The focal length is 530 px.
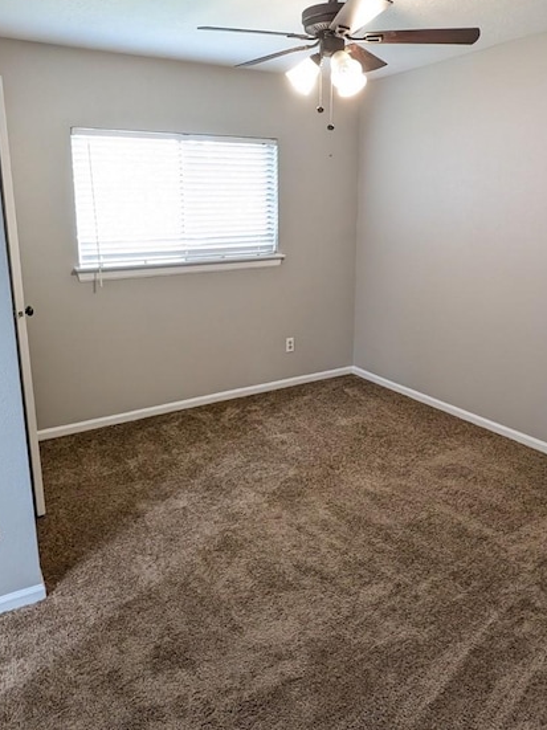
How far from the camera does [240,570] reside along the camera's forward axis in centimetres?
238

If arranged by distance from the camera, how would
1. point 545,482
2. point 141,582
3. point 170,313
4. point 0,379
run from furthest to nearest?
1. point 170,313
2. point 545,482
3. point 141,582
4. point 0,379

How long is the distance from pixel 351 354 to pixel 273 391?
87 centimetres

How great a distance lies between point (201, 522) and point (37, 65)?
2733 mm

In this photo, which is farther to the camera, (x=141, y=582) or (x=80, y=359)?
(x=80, y=359)

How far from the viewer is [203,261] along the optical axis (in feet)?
12.4

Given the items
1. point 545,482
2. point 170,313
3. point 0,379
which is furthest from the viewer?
point 170,313

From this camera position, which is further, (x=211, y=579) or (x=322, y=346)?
(x=322, y=346)

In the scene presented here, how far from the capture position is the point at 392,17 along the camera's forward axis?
2.62 meters

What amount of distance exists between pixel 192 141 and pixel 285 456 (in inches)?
86.3

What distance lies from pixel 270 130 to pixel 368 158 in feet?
2.83

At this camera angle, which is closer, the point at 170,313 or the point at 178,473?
the point at 178,473

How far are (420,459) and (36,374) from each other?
245 cm

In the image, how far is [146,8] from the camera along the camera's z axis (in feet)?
7.91

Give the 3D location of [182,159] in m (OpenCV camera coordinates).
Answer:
(-0.63, -1.41, 3.53)

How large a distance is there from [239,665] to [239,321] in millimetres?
2553

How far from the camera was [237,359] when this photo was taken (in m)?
4.15

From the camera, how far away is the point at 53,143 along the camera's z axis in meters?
3.10

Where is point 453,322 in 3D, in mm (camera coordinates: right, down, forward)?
(1270, -313, 3801)

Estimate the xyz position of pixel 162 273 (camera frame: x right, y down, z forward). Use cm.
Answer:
(-77, -64, 364)

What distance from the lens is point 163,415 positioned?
12.8ft

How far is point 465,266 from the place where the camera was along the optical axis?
363 centimetres

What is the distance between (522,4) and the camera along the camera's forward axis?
2.45 metres
